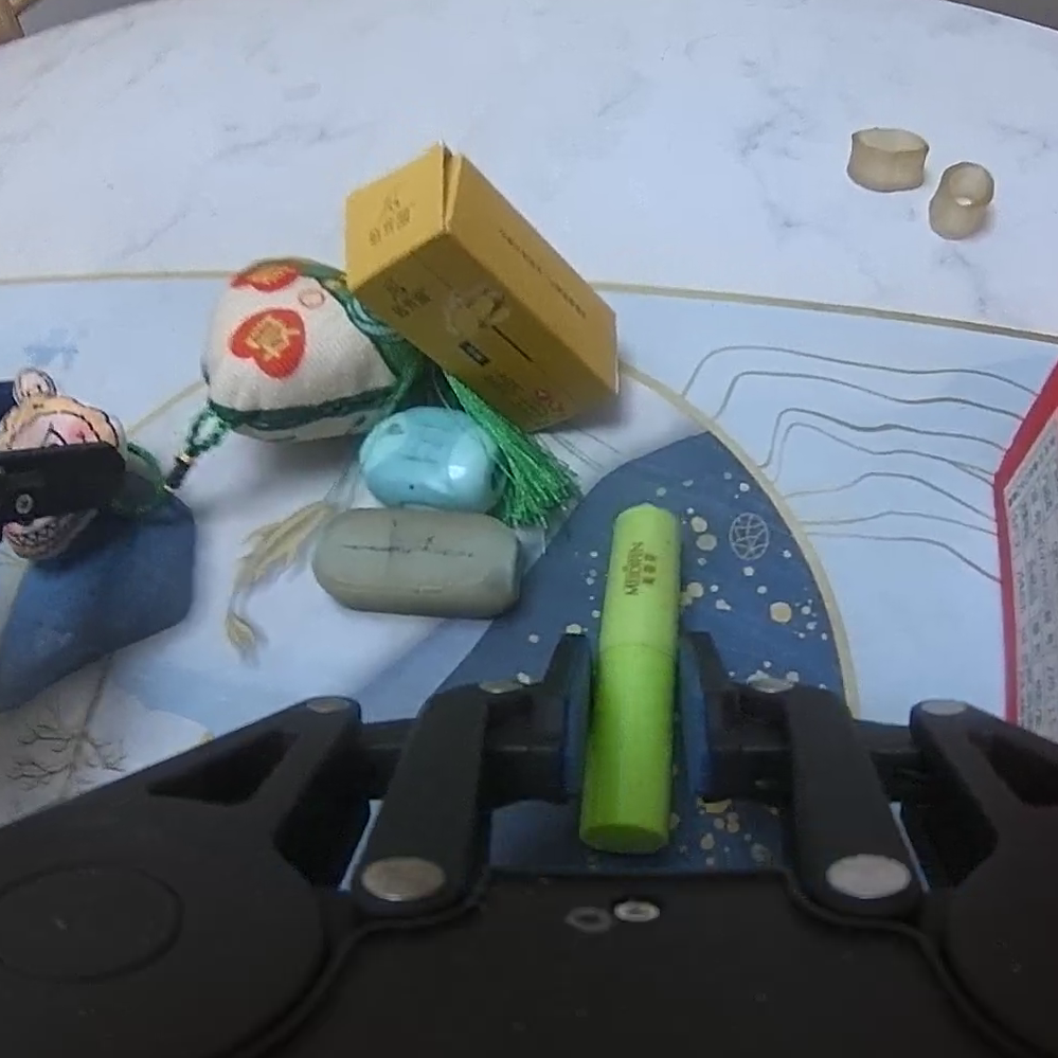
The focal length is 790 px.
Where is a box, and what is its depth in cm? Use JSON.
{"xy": [441, 253], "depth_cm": 16.4}
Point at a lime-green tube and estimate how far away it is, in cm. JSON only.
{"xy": [629, 751], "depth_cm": 12.9}
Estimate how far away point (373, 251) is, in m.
0.17
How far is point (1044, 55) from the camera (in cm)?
36.8
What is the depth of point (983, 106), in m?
0.33
